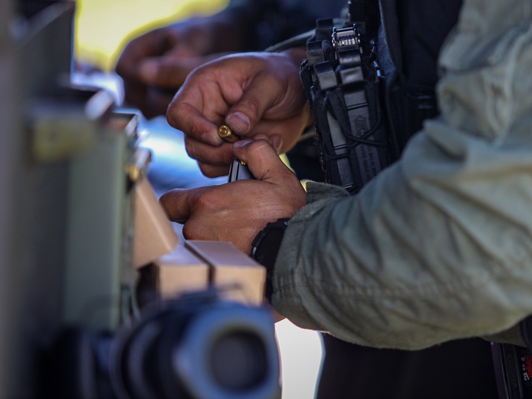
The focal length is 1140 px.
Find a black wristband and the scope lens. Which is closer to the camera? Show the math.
Black wristband: pixel (269, 248), depth: about 104.0 cm
Scope lens: pixel (238, 361), depth: about 75.6 cm
Comparison: 75.6 < 104.0
Closer to the camera: scope lens
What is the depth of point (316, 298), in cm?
99.5
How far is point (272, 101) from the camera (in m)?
1.27
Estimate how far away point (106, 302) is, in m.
0.81
